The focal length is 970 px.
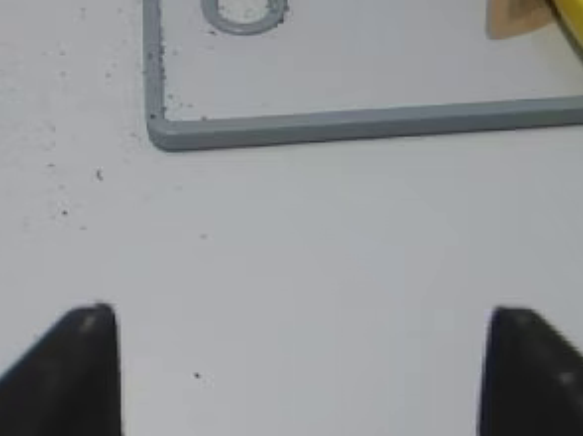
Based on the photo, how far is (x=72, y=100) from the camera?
1.399ft

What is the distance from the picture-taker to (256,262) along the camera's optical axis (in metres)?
0.38

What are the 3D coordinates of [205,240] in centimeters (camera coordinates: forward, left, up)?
(38.7, 3.4, -0.9)

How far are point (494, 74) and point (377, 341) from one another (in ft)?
0.46

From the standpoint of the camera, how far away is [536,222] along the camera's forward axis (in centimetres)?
39.2

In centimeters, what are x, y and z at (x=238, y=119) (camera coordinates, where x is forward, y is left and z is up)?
(41.5, 2.3, 4.2)

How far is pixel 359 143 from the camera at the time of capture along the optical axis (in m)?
0.41

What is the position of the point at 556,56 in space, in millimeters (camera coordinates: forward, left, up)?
(435, -119, 73)

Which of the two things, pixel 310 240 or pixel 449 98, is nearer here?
pixel 310 240

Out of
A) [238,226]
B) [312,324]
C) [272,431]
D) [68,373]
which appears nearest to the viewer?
[68,373]

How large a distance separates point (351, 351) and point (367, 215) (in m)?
0.06

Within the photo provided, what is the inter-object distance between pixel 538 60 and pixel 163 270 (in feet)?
0.63

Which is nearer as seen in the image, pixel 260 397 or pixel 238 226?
pixel 260 397

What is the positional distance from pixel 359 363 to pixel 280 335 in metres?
0.03

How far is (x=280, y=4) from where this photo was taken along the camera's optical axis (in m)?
0.45

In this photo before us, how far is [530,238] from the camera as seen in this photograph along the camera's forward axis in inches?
15.27

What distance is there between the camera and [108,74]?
435 millimetres

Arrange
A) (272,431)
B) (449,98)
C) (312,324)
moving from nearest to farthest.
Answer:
1. (272,431)
2. (312,324)
3. (449,98)

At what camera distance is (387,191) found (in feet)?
1.31

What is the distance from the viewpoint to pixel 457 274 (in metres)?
0.38

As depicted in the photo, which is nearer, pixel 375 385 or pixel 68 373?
pixel 68 373

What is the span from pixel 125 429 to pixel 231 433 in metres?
0.04
